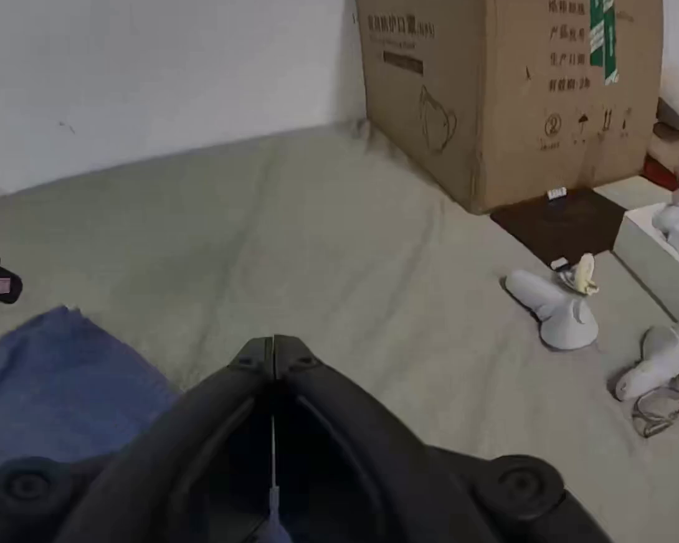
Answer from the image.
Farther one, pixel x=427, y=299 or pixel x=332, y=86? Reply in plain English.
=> Pixel x=332, y=86 is further away.
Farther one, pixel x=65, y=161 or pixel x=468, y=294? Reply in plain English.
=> Pixel x=65, y=161 is further away.
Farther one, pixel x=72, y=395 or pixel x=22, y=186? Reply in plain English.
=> Pixel x=22, y=186 is further away.
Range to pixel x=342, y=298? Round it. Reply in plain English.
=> The camera is 17 inches from pixel x=342, y=298.
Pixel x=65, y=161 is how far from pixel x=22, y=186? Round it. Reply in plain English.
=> roughly 9 inches
